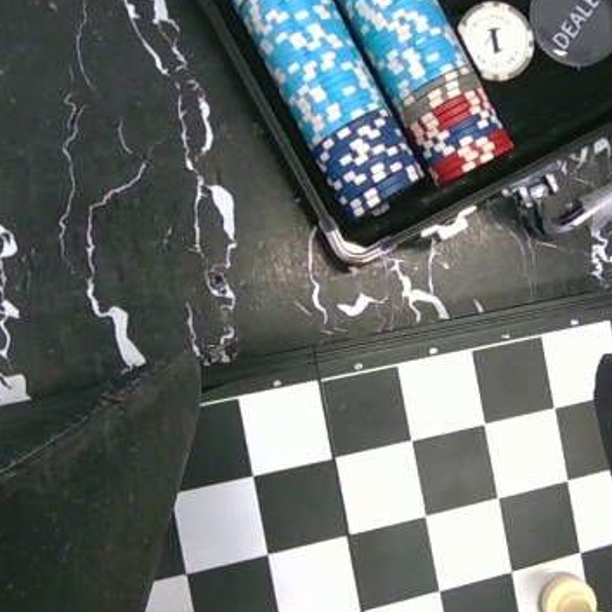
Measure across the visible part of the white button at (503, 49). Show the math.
True size ≈ 3.9 cm
Opposite edges: (481, 5), (516, 74)
Size in the image = √((516 - 481)² + (74 - 5)²) = 77 px
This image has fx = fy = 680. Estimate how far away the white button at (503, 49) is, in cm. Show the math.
Depth = focal length × true size / size in the image = 680 × 3.9 / 77 = 34.4 cm
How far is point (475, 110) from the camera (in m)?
0.296
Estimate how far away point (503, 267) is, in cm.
34.5
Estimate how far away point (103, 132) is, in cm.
31.4
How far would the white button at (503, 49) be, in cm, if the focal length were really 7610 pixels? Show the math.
Depth = focal length × true size / size in the image = 7610 × 3.9 / 77 = 385.4 cm
